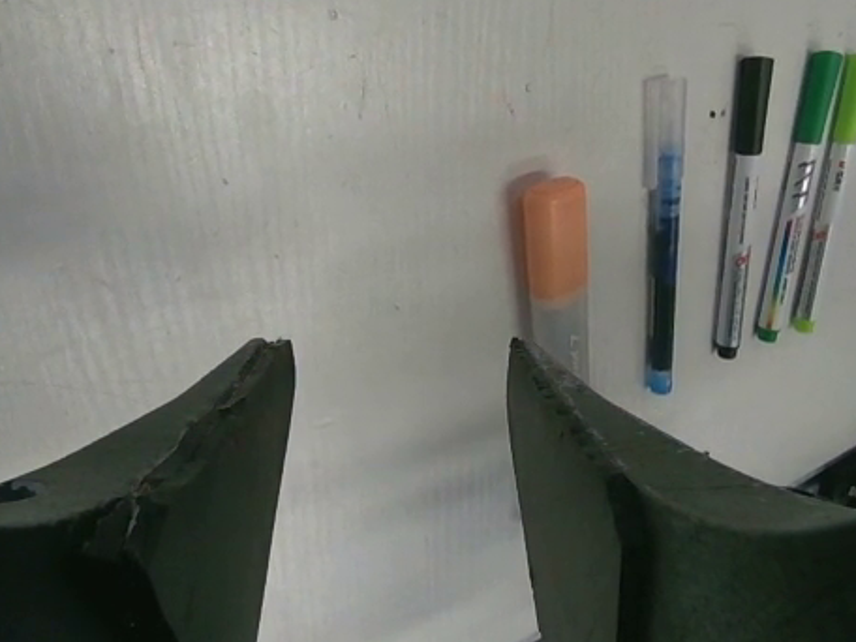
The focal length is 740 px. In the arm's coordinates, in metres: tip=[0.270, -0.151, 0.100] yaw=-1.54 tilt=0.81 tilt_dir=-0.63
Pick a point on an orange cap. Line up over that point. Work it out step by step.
Orange cap: at (556, 201)
Spot straight below the gripper: (248, 262)
Gap right in the picture ≈ 0.103 m
Gap up in the picture ≈ 0.011 m
Picture right, in the arm's axes = (cos(yaw), sin(yaw)) = (cos(-1.54), sin(-1.54)) = (0.031, -1.000)
Picture up, in the arm's axes = (-sin(yaw), cos(yaw)) = (1.000, 0.031)
Move = gap right × picture right + gap up × picture up = 0.103 × (0.031, -1.000) + 0.011 × (1.000, 0.031) = (0.014, -0.103) m
New position = tip + move = (0.270, -0.151) + (0.014, -0.103) = (0.284, -0.254) m
Length of the move = √(0.014² + (-0.103)²) = 0.104 m
Lined up already (within 0.02 m)? 0.104 ≥ 0.02, so no
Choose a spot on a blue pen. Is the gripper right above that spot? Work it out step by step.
Blue pen: at (665, 92)
Spot straight below the gripper: (248, 262)
Gap right in the picture ≈ 0.165 m
Gap up in the picture ≈ 0.046 m
Picture right, in the arm's axes = (cos(yaw), sin(yaw)) = (cos(-1.54), sin(-1.54)) = (0.031, -1.000)
Picture up, in the arm's axes = (-sin(yaw), cos(yaw)) = (1.000, 0.031)
Move = gap right × picture right + gap up × picture up = 0.165 × (0.031, -1.000) + 0.046 × (1.000, 0.031) = (0.051, -0.164) m
New position = tip + move = (0.270, -0.151) + (0.051, -0.164) = (0.321, -0.315) m
Length of the move = √(0.051² + (-0.164)²) = 0.172 m
Lined up (within 0.02 m)? 0.172 ≥ 0.02, so no
